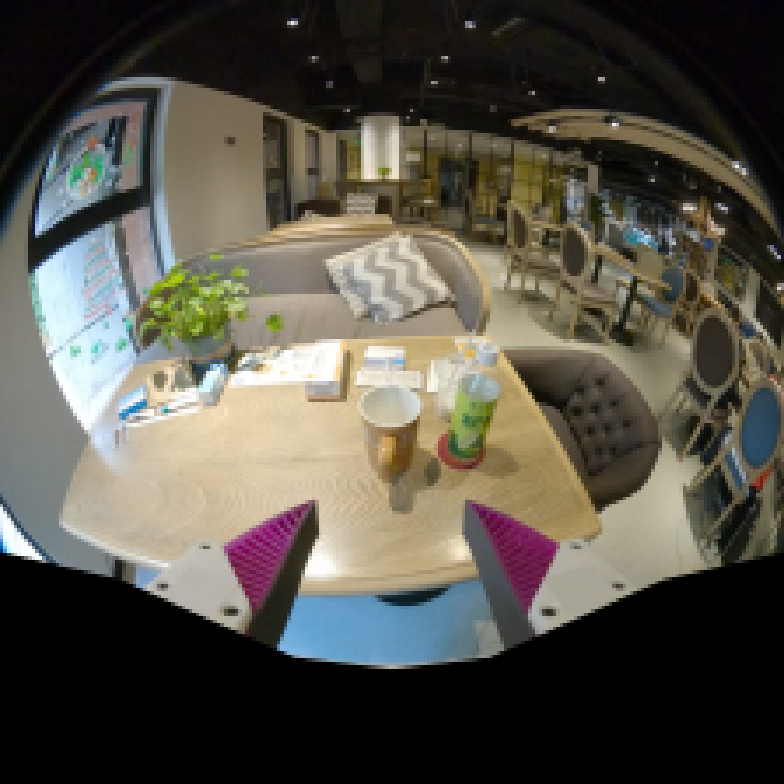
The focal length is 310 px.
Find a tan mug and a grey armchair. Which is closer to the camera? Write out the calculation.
Tan mug: pixel (390, 414), depth ≈ 48.6 cm
Grey armchair: pixel (607, 432), depth ≈ 76.4 cm
Comparison: 48.6 < 76.4
Answer: tan mug
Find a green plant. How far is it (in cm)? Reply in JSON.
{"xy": [187, 306], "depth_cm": 57.9}
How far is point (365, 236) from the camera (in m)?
1.486
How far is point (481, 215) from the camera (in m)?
5.402
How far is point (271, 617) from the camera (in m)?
0.068
